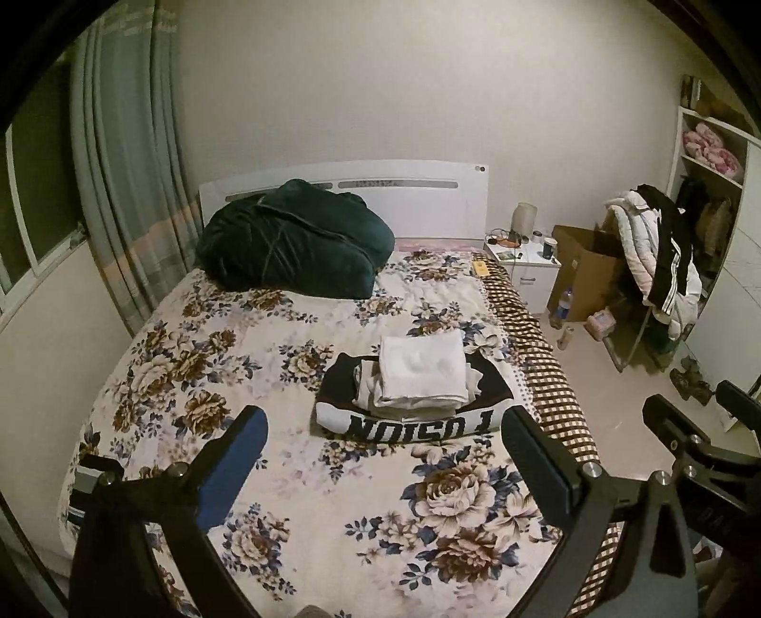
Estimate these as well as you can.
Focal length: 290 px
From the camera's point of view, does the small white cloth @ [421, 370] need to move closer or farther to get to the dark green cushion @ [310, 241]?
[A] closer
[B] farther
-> B
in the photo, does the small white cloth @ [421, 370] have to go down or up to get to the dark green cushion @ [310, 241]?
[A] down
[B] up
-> B
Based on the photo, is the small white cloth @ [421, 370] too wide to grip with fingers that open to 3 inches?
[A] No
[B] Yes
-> B
